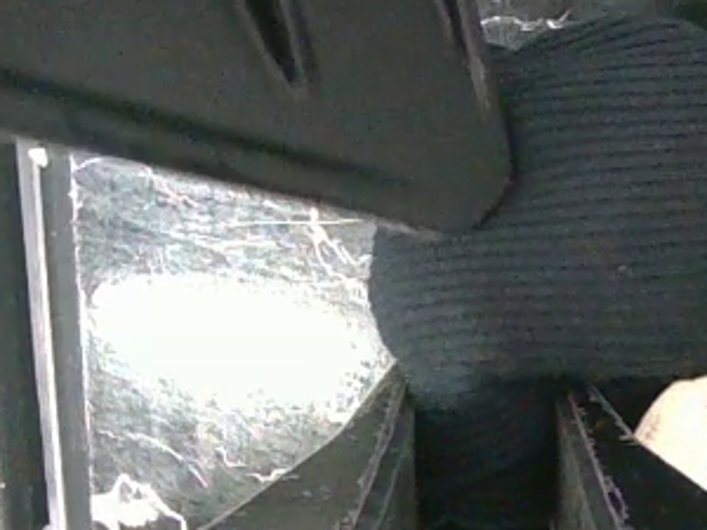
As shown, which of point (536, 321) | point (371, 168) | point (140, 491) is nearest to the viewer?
point (371, 168)

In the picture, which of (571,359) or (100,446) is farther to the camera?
(100,446)

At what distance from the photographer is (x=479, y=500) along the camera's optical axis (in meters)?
0.130

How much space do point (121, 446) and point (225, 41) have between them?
19.6 cm

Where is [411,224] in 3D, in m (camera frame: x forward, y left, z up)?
(0.102, -0.007, 0.004)

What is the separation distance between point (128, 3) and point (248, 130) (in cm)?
1.5

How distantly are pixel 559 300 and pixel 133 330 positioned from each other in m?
0.153

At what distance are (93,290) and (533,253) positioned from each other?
163 mm

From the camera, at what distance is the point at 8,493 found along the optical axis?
30.1 centimetres

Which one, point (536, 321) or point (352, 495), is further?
point (536, 321)

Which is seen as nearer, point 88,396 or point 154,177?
point 154,177

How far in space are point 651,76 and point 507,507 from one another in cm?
6.3

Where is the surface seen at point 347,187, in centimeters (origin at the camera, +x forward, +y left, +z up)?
(9.2, 0.0, 0.8)

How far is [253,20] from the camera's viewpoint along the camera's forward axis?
81 millimetres

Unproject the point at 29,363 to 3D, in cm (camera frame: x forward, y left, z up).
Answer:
(29.3, 9.5, -3.0)

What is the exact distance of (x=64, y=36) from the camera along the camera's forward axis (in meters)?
0.069

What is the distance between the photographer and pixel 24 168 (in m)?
0.280

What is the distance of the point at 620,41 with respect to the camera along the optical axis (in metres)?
0.115

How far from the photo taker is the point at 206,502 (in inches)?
9.40

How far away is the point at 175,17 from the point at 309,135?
0.017m

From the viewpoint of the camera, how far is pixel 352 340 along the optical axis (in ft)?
0.646

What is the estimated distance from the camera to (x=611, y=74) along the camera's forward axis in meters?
0.113

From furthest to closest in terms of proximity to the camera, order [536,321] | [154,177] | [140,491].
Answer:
[140,491] > [154,177] > [536,321]
